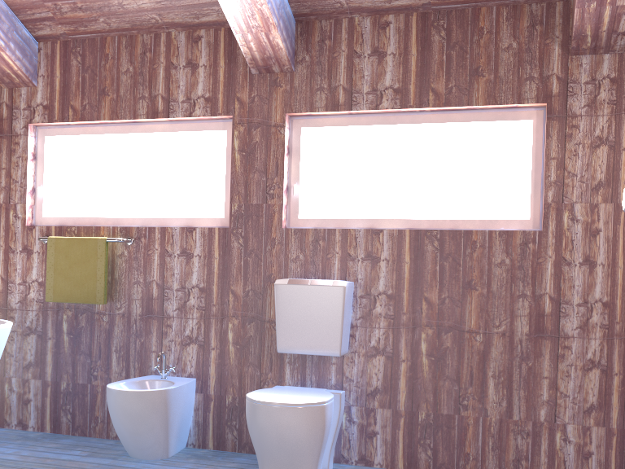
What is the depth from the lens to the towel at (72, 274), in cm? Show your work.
Opposite edges: (76, 236), (76, 303)
Physical span parallel to the image plane: about 36.3 cm
Apparent span = 303 - 236 = 67 px
Focal length: about 720 px
Distance = focal length * physical span / apparent span = 720 * 36.3 / 67 = 390.1 cm
